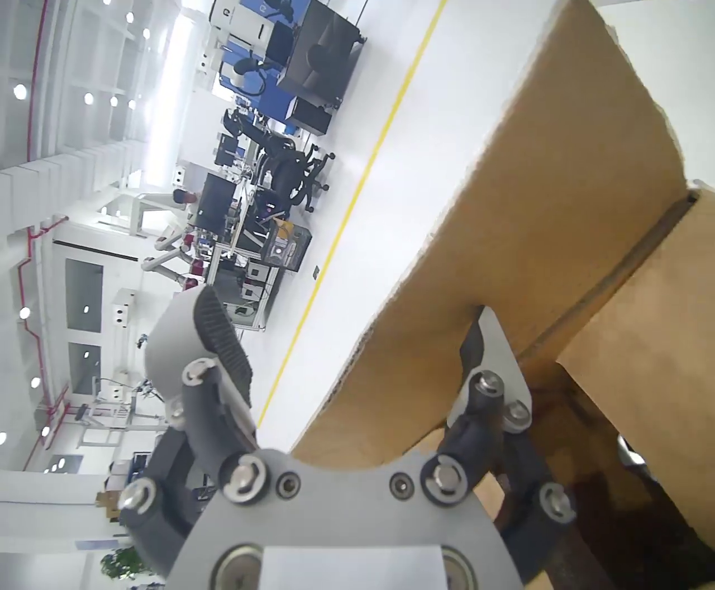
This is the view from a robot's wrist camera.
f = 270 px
measured depth of the point at (321,380)	6.8 ft
measured depth of the point at (379,125)	6.8 ft
measured depth of the point at (361,281)	6.1 ft
